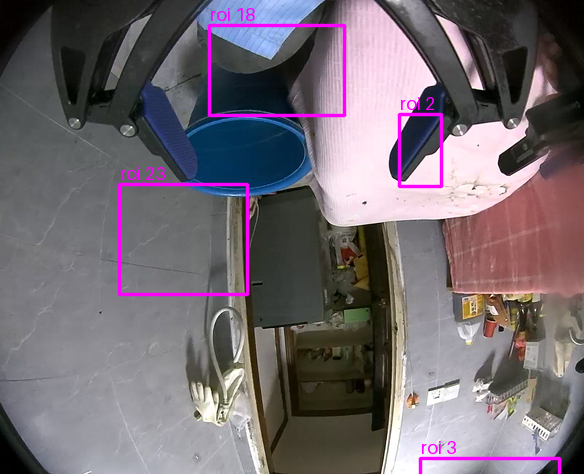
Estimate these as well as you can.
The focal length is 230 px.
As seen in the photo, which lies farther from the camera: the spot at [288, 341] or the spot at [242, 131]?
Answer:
the spot at [288, 341]
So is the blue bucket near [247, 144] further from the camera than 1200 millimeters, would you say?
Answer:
no
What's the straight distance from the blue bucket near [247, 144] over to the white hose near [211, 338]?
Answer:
750 millimeters
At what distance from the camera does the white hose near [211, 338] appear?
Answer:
821 millimeters
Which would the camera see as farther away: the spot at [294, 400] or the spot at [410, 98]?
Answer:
the spot at [294, 400]
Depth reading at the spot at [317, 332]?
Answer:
2084 millimeters
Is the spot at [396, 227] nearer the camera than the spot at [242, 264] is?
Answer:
yes
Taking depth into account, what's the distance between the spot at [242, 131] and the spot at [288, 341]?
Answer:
1955 millimeters
